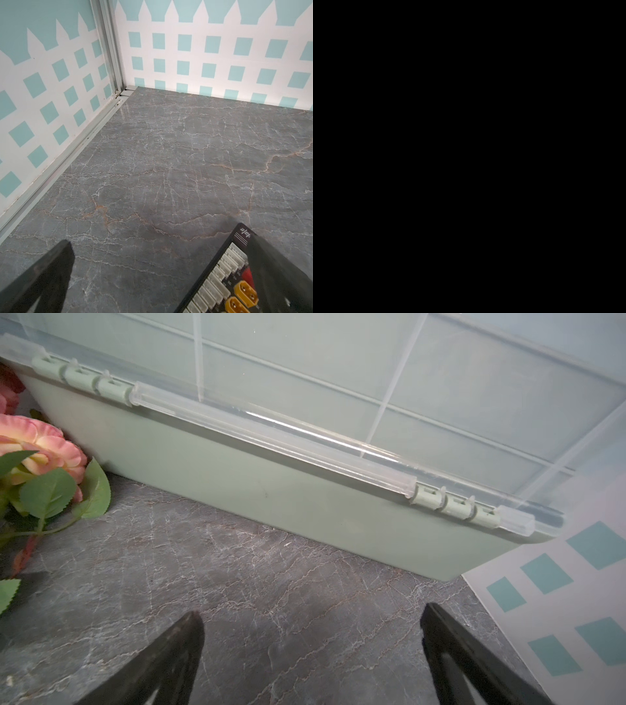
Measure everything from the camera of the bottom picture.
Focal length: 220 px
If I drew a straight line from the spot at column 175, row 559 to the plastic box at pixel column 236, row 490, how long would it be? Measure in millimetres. Around 75 mm
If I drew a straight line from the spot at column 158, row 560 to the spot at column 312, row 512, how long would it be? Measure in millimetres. Around 134 mm
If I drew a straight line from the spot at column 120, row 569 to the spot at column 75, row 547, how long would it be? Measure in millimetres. Around 41 mm
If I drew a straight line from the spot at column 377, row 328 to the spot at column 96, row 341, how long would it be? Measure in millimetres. Around 172 mm
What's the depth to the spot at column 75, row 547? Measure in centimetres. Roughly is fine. Around 17 cm
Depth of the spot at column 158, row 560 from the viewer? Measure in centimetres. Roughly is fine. Around 18 cm
